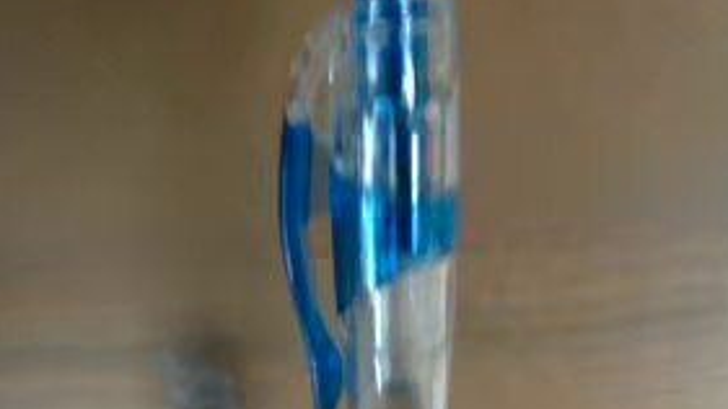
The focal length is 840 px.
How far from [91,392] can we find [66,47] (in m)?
0.082

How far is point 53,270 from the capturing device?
0.201 m

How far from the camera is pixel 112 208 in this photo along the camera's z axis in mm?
194

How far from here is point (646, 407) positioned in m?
0.179

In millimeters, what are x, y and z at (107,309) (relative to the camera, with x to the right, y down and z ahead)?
(-60, 24, 200)

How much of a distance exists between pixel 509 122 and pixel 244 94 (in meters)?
0.057

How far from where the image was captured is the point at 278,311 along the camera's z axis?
0.192m

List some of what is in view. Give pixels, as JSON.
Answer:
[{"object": "pen", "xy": [389, 164]}]

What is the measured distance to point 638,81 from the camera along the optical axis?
0.536 ft

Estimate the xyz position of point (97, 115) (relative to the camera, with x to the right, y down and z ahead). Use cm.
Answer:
(-5.9, -2.0, 19.0)

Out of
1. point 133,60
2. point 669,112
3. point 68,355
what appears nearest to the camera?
point 669,112

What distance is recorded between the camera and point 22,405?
212mm

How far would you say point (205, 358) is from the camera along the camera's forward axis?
19.8 cm

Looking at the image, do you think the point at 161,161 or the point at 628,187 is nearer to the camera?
the point at 628,187

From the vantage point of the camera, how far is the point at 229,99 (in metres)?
0.182

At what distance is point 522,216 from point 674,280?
0.112ft

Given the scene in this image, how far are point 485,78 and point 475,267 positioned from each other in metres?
0.040

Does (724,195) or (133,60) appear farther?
(133,60)
